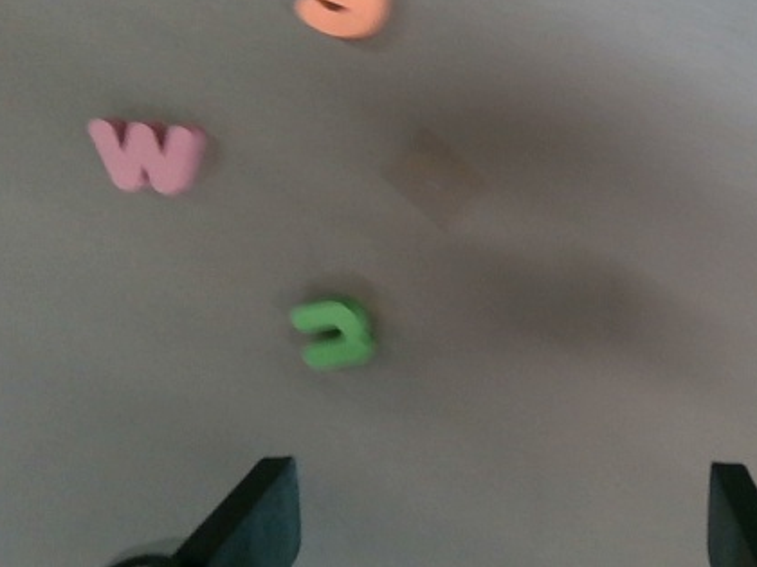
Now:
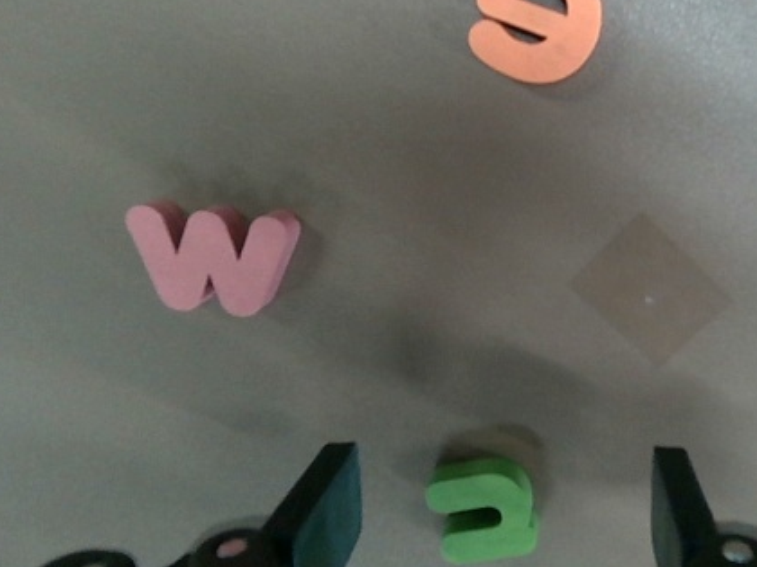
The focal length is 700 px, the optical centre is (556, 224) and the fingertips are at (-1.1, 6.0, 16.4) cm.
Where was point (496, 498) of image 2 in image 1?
[339, 321]
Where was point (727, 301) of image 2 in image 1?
[484, 183]
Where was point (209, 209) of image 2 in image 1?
[143, 122]
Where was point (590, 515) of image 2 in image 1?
[410, 329]
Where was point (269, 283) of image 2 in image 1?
[184, 174]
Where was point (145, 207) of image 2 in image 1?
[100, 120]
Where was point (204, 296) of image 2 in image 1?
[141, 181]
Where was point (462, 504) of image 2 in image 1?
[316, 324]
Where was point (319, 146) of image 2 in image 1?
[213, 80]
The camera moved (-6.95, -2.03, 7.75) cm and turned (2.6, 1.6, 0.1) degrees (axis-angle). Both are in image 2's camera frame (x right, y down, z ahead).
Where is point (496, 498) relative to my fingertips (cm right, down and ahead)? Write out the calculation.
Same point in image 1: (339, 321)
Lens distortion: small
With the camera's turn undone = (339, 321) rotated by (-2.6, -1.6, -0.1) degrees = (316, 355)
Parallax in x = 316 - 496 = -180 px
Pixels from centre = 316 - 556 = -240 px
Depth = (focal length * move right - pixels from centre * move ahead) / parallax = (700 * (-6.95) - (-240) * 7.75) / (-180) = (-4865 - (-1860)) / (-180) = -3005 / (-180) = 16.7 cm
Right of the camera = (x - centre x) * depth / focal length = (496 - 556) * 16.7 / 700 = -1.4 cm
Down from the camera = (y - centre y) * depth / focal length = (498 - 224) * 16.7 / 700 = 6.5 cm
Offset = (right, down, depth) - fingertips = (-1.4, 6.5, 16.7) - (-1.1, 6.0, 16.4) = (-0.3, 0.5, 0.3) cm
Between the fingers? yes
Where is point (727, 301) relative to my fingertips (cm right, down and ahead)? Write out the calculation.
Same point in image 1: (484, 183)
Lens distortion: small
With the camera's turn undone = (484, 183) rotated by (-2.6, -1.6, -0.1) degrees = (464, 215)
Parallax in x = 464 - 727 = -263 px
Pixels from centre = 464 - 556 = -92 px
Depth = (focal length * move right - pixels from centre * move ahead) / parallax = (700 * (-6.95) - (-92) * 7.75) / (-263) = (-4865 - (-713)) / (-263) = -4152 / (-263) = 15.8 cm
Right of the camera = (x - centre x) * depth / focal length = (727 - 556) * 15.8 / 700 = 3.9 cm
Down from the camera = (y - centre y) * depth / focal length = (301 - 224) * 15.8 / 700 = 1.7 cm
Offset = (right, down, depth) - fingertips = (3.9, 1.7, 15.8) - (-1.1, 6.0, 16.4) = (5.0, -4.3, -0.6) cm
Between the fingers? no
